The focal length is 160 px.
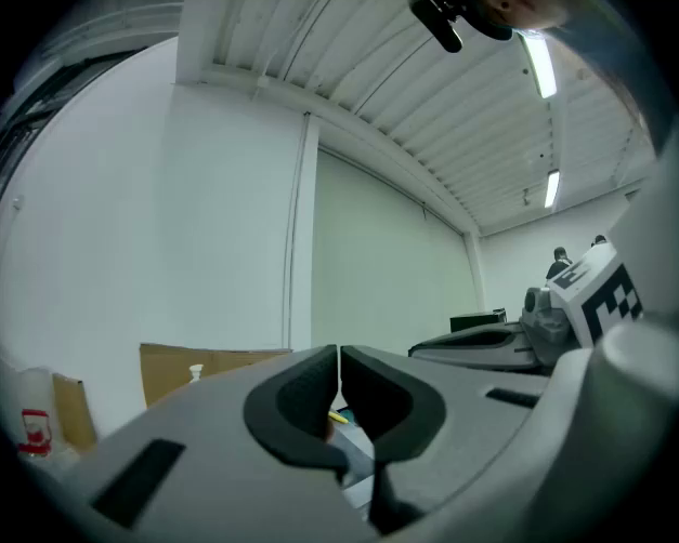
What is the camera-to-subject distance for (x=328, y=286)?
107.5 centimetres

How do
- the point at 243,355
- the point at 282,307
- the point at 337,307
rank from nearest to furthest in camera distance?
the point at 243,355 < the point at 282,307 < the point at 337,307

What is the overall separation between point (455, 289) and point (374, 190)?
2.08 metres

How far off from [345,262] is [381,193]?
1.12 meters

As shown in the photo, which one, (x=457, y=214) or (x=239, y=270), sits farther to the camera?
(x=457, y=214)

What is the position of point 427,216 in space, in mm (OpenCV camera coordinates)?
(1442, -897, 2420)

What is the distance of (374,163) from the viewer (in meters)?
1.70

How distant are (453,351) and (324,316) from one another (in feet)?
3.10

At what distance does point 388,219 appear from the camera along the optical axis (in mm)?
1697

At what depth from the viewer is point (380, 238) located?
1526mm

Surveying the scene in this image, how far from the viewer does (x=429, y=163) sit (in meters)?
2.06

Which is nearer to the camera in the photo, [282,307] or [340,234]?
[282,307]

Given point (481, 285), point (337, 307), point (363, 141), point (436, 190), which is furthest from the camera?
point (481, 285)

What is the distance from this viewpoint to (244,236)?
684 millimetres

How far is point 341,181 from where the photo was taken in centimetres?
142.8

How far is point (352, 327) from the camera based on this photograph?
110.0 centimetres

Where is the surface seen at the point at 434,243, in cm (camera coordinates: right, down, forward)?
(147.3, -42.4, 229.8)

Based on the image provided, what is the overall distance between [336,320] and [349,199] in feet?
3.48

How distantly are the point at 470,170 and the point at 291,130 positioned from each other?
2.83 m

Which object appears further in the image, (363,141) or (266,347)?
(363,141)

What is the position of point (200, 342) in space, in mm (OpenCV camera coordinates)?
(-532, 276, 489)

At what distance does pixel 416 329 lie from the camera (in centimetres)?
150.8

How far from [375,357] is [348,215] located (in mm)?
1370
